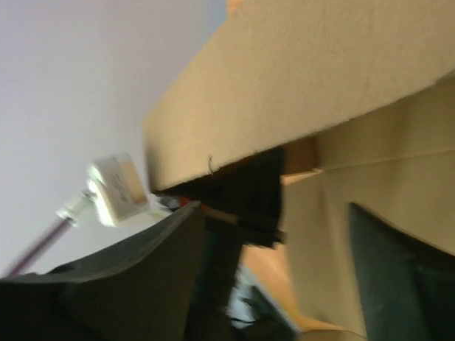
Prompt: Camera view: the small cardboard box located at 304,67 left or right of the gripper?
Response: Right

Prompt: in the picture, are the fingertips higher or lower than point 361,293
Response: Higher

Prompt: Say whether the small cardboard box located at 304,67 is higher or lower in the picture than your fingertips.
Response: Higher

